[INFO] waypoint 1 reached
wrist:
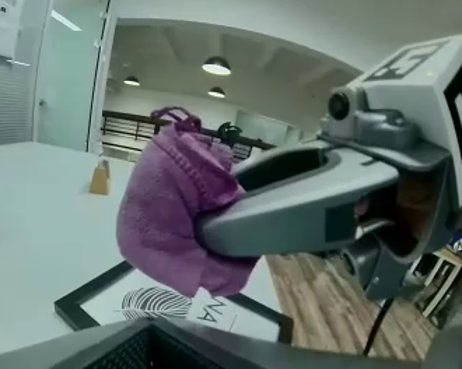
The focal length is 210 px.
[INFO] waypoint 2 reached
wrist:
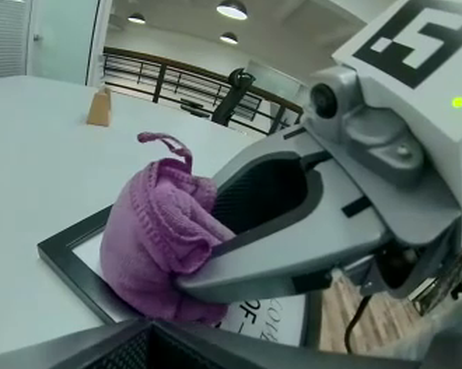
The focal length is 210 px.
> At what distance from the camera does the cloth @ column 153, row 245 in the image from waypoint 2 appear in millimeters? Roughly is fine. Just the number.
89
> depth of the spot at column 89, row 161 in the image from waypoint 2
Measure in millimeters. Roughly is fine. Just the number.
227
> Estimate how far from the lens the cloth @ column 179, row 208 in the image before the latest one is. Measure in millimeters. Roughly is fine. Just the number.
98
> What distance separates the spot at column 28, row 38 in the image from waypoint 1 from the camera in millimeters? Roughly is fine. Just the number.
908
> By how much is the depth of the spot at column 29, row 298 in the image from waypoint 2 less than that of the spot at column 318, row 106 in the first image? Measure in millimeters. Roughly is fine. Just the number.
5139
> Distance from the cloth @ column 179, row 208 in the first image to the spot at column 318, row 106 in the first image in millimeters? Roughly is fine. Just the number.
5846
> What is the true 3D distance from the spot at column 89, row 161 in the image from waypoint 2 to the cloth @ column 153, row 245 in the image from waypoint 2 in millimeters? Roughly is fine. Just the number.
205
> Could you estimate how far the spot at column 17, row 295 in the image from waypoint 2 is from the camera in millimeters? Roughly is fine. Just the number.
69
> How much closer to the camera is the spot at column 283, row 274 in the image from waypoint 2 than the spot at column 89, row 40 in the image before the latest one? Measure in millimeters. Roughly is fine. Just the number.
1661
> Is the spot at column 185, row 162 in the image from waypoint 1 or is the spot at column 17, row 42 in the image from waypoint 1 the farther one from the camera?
spot at column 17, row 42 in the image from waypoint 1
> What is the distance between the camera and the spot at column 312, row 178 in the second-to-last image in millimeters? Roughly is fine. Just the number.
111
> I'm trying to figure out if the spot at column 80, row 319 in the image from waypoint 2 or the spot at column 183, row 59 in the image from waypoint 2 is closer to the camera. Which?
spot at column 80, row 319 in the image from waypoint 2
